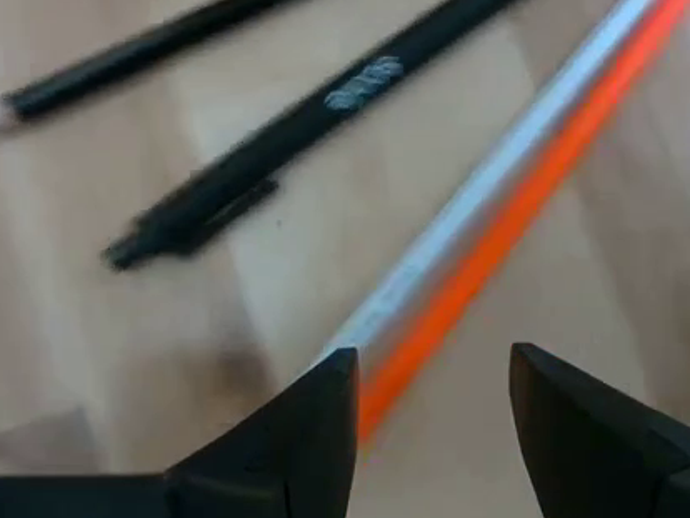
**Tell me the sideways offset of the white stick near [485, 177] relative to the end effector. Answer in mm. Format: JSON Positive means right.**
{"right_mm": 16}

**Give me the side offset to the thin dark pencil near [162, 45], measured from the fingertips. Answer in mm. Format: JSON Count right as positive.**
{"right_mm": -64}

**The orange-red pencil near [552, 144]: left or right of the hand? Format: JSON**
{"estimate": "right"}

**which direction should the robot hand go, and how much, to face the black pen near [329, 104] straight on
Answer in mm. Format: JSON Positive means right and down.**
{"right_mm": -23, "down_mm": -50}

